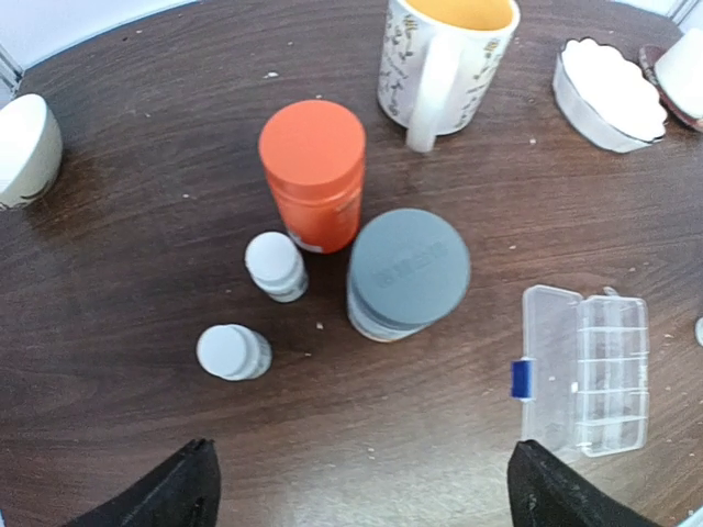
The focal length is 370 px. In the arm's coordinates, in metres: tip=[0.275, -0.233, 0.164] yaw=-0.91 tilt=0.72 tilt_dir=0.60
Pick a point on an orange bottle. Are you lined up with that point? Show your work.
Orange bottle: at (313, 170)
Where the gripper would land if lowered straight down: (351, 417)
Gap right in the image: about -0.022 m
Gap up in the image: about 0.118 m
Image right, in the arm's axes = (cos(yaw), sin(yaw)) = (cos(-0.91), sin(-0.91)) = (0.614, -0.790)
Image up, in the arm's axes = (-sin(yaw), cos(yaw)) = (0.790, 0.614)
Move = gap right * image right + gap up * image up = -0.022 * (0.614, -0.790) + 0.118 * (0.790, 0.614) = (0.080, 0.090) m
New position = tip + move = (0.275, -0.233) + (0.080, 0.090) = (0.355, -0.143) m
Length of the move = sqrt(0.080^2 + 0.090^2) = 0.120 m
Lined up (within 0.02 m)? 0.120 >= 0.02, so no
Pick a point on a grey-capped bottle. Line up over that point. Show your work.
Grey-capped bottle: at (408, 272)
Where the gripper would land if lowered straight down: (351, 417)
Gap right in the image: about 0.020 m
Gap up in the image: about 0.069 m
Image right, in the arm's axes = (cos(yaw), sin(yaw)) = (cos(-0.91), sin(-0.91)) = (0.614, -0.790)
Image up, in the arm's axes = (-sin(yaw), cos(yaw)) = (0.790, 0.614)
Move = gap right * image right + gap up * image up = 0.020 * (0.614, -0.790) + 0.069 * (0.790, 0.614) = (0.067, 0.027) m
New position = tip + move = (0.275, -0.233) + (0.067, 0.027) = (0.342, -0.206) m
Length of the move = sqrt(0.067^2 + 0.027^2) = 0.072 m
Lined up before the move (within 0.02 m)? 0.072 >= 0.02, so no
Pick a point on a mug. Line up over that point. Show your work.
Mug: at (445, 55)
Where the gripper would land if lowered straight down: (351, 417)
Gap right in the image: about 0.049 m
Gap up in the image: about 0.203 m
Image right, in the arm's axes = (cos(yaw), sin(yaw)) = (cos(-0.91), sin(-0.91)) = (0.614, -0.790)
Image up, in the arm's axes = (-sin(yaw), cos(yaw)) = (0.790, 0.614)
Move = gap right * image right + gap up * image up = 0.049 * (0.614, -0.790) + 0.203 * (0.790, 0.614) = (0.190, 0.086) m
New position = tip + move = (0.275, -0.233) + (0.190, 0.086) = (0.465, -0.147) m
Length of the move = sqrt(0.190^2 + 0.086^2) = 0.209 m
Lined up before the move (within 0.02 m)? 0.209 >= 0.02, so no
